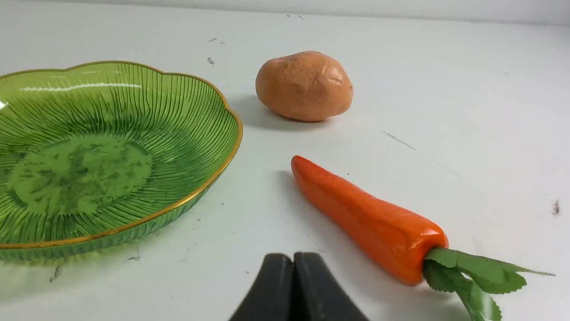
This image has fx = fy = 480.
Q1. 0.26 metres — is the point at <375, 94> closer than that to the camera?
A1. No

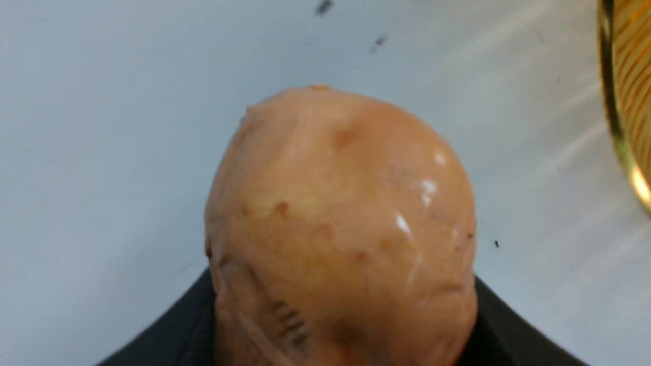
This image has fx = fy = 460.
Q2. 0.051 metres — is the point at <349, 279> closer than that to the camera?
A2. No

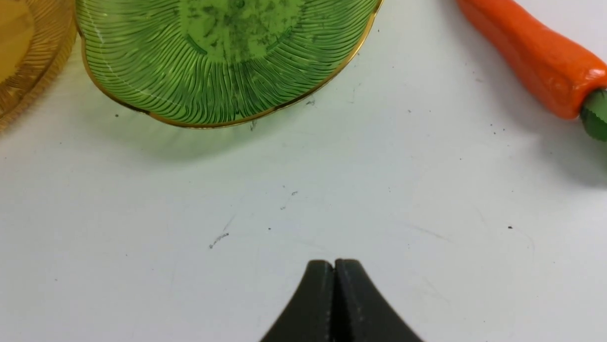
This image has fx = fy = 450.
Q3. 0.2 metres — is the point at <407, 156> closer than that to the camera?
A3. No

